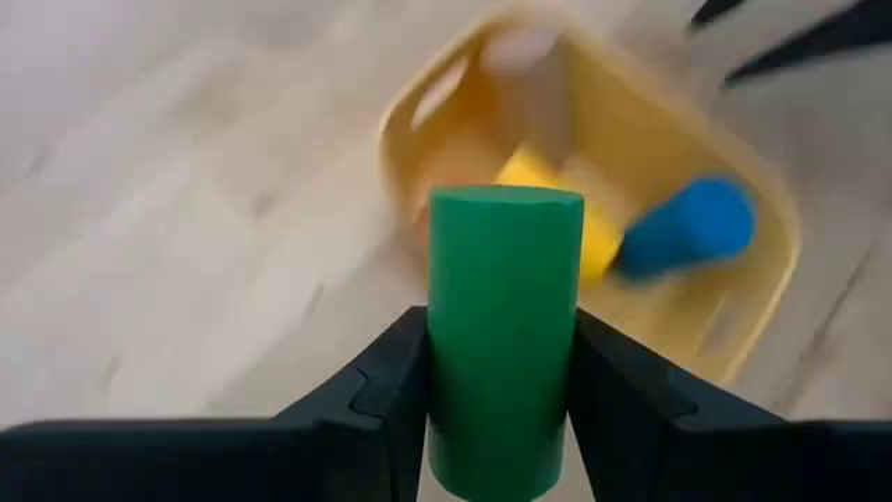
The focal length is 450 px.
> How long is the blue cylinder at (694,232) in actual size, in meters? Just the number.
0.051
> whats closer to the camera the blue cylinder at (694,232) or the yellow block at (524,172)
blue cylinder
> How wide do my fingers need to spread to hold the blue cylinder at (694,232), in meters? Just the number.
0.027
